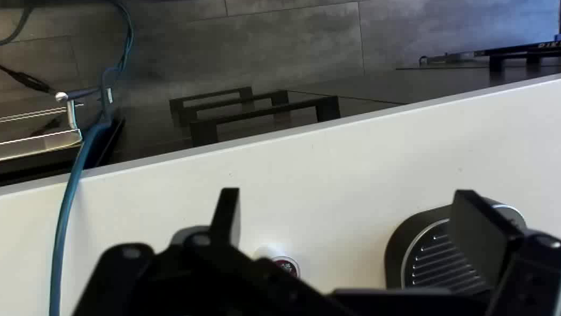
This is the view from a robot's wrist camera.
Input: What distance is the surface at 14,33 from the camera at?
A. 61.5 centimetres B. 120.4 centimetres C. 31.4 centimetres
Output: B. 120.4 centimetres
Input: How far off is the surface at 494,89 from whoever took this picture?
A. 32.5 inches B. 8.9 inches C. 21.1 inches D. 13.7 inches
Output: C. 21.1 inches
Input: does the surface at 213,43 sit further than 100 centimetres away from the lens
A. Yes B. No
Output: A. Yes
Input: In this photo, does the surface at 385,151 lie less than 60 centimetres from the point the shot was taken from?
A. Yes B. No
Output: A. Yes
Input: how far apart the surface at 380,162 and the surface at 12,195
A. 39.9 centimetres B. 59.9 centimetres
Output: A. 39.9 centimetres
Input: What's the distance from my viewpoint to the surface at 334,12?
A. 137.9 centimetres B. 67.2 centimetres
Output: A. 137.9 centimetres
